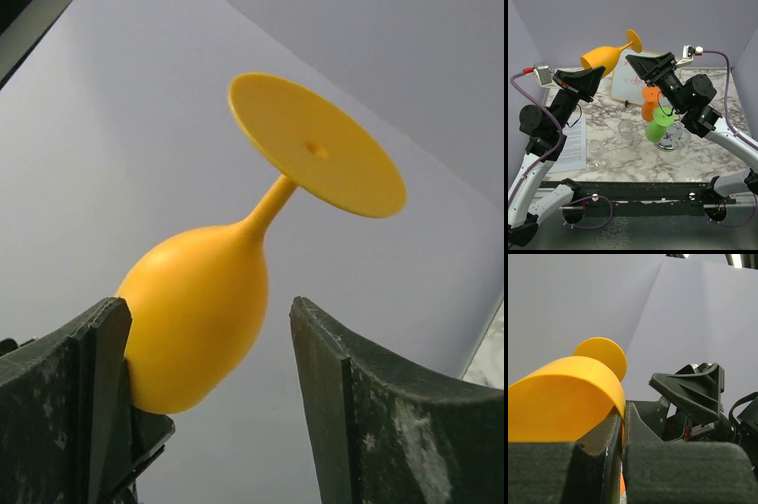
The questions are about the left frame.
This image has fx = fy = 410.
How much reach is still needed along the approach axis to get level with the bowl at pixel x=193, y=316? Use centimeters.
1.9 cm.
